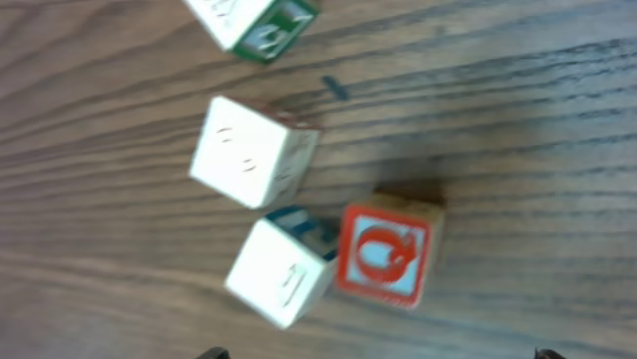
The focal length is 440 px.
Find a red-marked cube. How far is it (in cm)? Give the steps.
Pixel: (390, 223)
Opposite edges: (341, 240), (435, 259)
Apparent size = sqrt((435 - 341)^2 + (259 - 240)^2) = 96 px
True size ≈ 3.1 cm
Distance from the camera = focal length * true size / apparent size = 440 * 3.1 / 96 = 14.2 cm
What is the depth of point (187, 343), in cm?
20.9
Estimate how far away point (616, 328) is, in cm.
15.6
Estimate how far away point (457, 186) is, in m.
0.162
